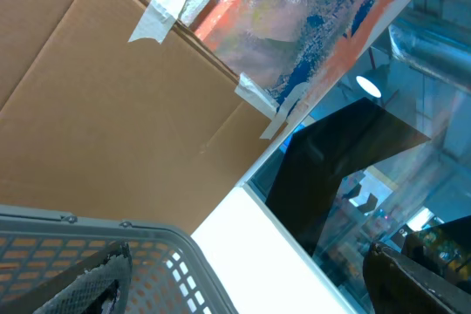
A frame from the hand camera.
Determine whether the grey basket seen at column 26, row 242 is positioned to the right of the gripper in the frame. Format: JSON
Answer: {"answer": false}
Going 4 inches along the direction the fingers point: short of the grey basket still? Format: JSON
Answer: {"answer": true}
